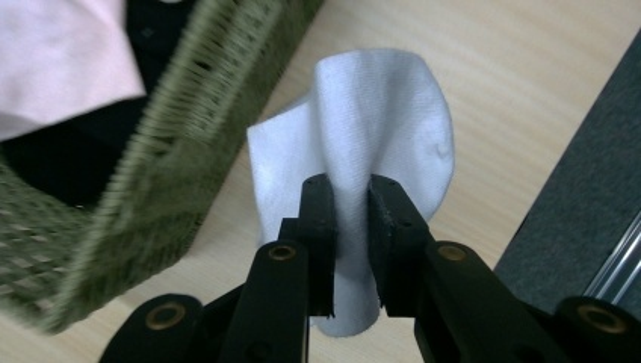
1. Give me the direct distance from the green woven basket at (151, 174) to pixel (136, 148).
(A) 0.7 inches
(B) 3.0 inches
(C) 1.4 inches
A
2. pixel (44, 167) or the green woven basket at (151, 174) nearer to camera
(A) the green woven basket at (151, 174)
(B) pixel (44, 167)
A
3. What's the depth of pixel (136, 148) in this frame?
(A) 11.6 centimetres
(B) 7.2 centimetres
A
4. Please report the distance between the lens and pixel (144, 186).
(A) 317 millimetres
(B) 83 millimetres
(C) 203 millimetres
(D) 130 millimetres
D
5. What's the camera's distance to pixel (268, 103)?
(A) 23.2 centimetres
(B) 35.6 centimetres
A
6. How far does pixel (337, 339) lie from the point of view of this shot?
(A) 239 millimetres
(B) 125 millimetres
A
